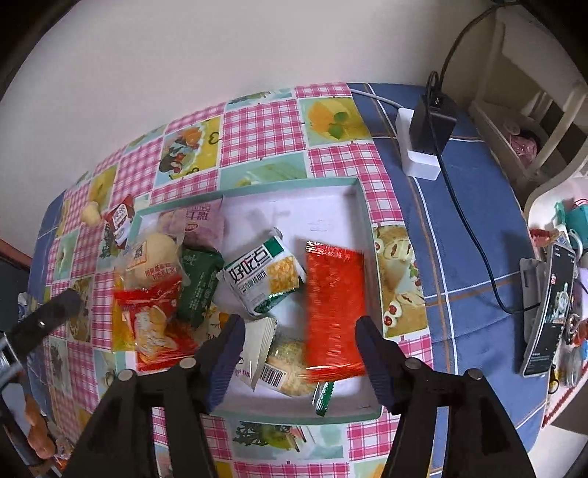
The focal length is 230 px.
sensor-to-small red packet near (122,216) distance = 10 inches
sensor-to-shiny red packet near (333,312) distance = 7 inches
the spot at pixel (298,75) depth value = 12 inches
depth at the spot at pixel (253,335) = 7 inches
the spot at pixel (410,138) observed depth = 9 inches
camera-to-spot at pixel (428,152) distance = 8 inches
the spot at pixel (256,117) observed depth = 12 inches
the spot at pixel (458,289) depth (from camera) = 8 inches
